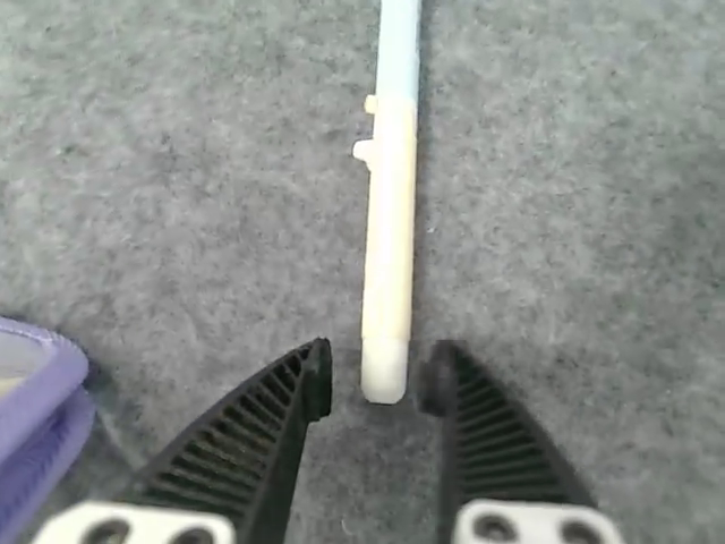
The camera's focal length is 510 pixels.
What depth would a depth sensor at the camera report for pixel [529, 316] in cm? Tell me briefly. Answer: Depth: 13.2 cm.
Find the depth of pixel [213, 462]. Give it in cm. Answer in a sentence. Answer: Pixel [213, 462] sits about 8.3 cm away.
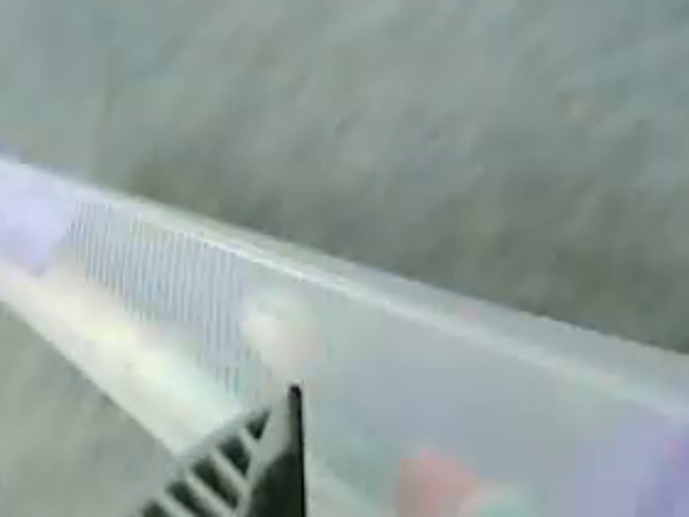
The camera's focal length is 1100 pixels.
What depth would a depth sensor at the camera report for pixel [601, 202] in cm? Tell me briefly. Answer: Depth: 32.7 cm.
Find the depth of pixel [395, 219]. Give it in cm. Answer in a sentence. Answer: Pixel [395, 219] sits about 33.4 cm away.
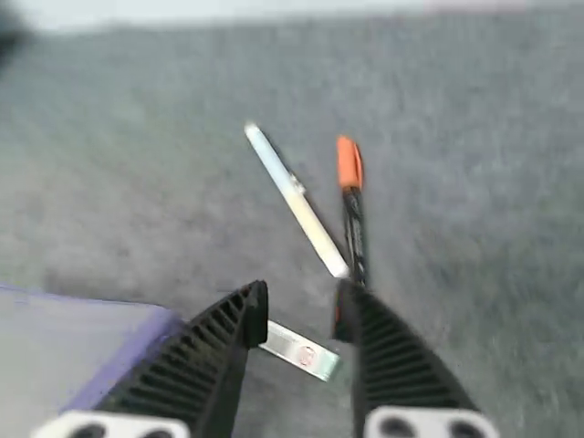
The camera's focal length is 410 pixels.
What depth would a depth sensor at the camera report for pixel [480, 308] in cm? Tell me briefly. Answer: Depth: 24.0 cm.
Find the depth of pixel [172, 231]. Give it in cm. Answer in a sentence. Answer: Pixel [172, 231] sits about 29.8 cm away.
